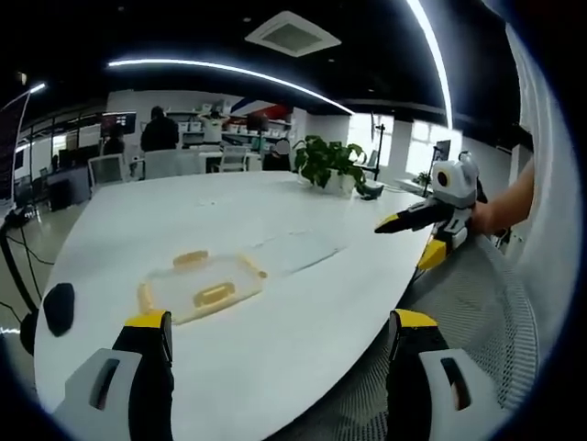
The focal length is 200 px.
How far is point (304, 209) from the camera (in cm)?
68.6
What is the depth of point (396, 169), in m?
4.83
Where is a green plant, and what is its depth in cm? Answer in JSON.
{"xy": [321, 156], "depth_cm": 85.9}
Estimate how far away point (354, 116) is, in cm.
547.9
